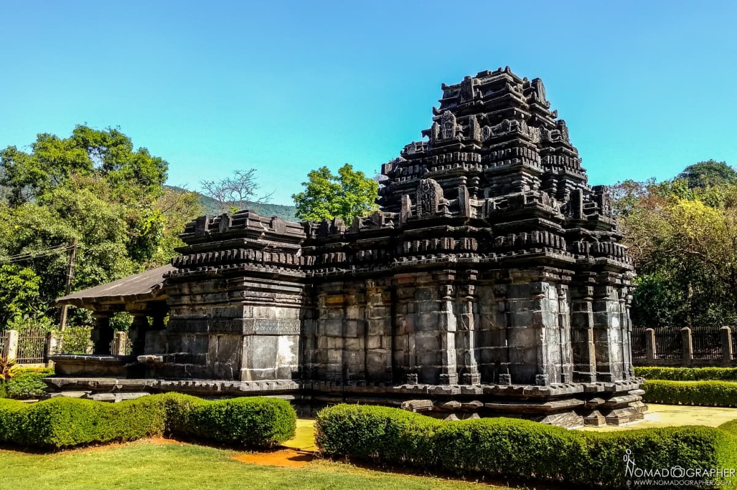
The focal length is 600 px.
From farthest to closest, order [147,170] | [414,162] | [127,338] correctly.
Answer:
[147,170]
[127,338]
[414,162]

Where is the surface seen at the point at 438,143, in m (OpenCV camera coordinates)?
(1.80, -2.60, 15.40)

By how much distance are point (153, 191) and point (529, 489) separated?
4054 centimetres

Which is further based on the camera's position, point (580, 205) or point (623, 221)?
point (623, 221)

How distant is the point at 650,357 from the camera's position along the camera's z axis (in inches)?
1176

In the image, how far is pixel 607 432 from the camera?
7.75m

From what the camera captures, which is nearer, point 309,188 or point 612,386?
point 612,386

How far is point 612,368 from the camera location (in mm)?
12562

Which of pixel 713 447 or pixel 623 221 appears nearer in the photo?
pixel 713 447

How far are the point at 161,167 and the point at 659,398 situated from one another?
37.8 meters

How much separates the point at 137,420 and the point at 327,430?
150 inches

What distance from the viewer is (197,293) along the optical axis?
13.7m

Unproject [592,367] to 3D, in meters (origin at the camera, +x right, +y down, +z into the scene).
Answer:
(4.58, 2.51, 12.30)

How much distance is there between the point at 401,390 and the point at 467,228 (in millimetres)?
3436

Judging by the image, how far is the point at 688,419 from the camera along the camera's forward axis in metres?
13.9

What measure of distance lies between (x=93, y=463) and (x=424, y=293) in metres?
6.41

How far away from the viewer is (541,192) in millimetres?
11938

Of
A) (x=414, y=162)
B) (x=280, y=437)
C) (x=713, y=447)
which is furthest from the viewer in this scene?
(x=414, y=162)

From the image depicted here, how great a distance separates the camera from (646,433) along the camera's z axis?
285 inches

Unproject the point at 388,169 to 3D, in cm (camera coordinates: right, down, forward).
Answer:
(61, -232, 1845)

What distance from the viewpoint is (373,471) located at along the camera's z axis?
867cm

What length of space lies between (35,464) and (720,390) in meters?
17.8

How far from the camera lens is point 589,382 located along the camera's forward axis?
12070 millimetres
